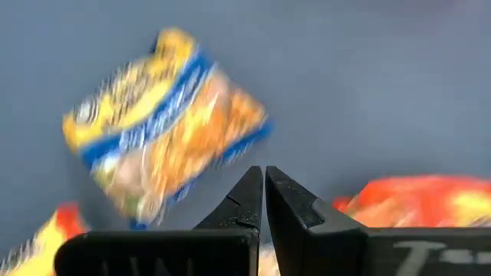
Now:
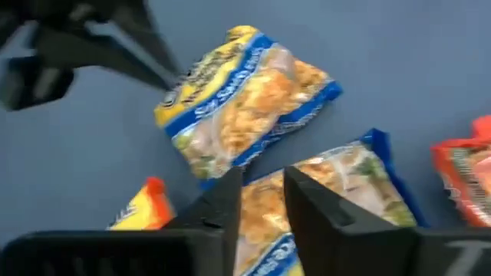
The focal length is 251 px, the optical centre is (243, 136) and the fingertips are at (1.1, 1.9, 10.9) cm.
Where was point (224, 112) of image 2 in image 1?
[156, 143]
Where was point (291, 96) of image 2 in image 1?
[225, 133]
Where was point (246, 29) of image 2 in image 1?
[182, 38]
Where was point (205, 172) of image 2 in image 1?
[132, 212]
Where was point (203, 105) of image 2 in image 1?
[130, 131]
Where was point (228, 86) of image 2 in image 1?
[161, 112]
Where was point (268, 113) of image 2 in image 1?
[204, 151]
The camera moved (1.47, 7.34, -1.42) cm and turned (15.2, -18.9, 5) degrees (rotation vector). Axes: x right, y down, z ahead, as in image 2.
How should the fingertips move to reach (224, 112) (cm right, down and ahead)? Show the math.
Same point in image 1: (156, 143)
Lens distortion: small
With the camera's turn undone = (156, 143) rotated by (-15.2, 18.9, -5) degrees = (244, 214)
Parallax in y = 214 - 112 = 102 px
Pixels from centre = 214 - 136 = 78 px
Depth = (focal length × move down - pixels from centre × move ahead) / parallax = (251 × 7.34 - 78 × (-1.42)) / 102 = (1842.34 - (-110.76)) / 102 = 1953.1 / 102 = 19.1 cm
Right of the camera = (x - centre x) × depth / focal length = (224 - 243) × 19.1 / 251 = -1.4 cm
Down from the camera = (y - centre y) × depth / focal length = (112 - 136) × 19.1 / 251 = -1.8 cm
From the fingertips = (right, down, depth) - fingertips = (-1.4, -1.8, 19.1) - (1.1, 1.9, 10.9) = (-2.5, -3.7, 8.2) cm
Between the fingers? no
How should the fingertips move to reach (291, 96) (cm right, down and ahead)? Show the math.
Same point in image 1: (225, 133)
Lens distortion: small
With the camera's turn undone = (225, 133) rotated by (-15.2, 18.9, -5) degrees = (313, 200)
Parallax in y = 200 - 96 = 104 px
Pixels from centre = 200 - 136 = 64 px
Depth = (focal length × move down - pixels from centre × move ahead) / parallax = (251 × 7.34 - 64 × (-1.42)) / 104 = (1842.34 - (-90.88)) / 104 = 1933.22 / 104 = 18.6 cm
Right of the camera = (x - centre x) × depth / focal length = (291 - 243) × 18.6 / 251 = 3.6 cm
Down from the camera = (y - centre y) × depth / focal length = (96 - 136) × 18.6 / 251 = -3.0 cm
From the fingertips = (right, down, depth) - fingertips = (3.6, -3.0, 18.6) - (1.1, 1.9, 10.9) = (2.5, -4.9, 7.7) cm
Between the fingers? no
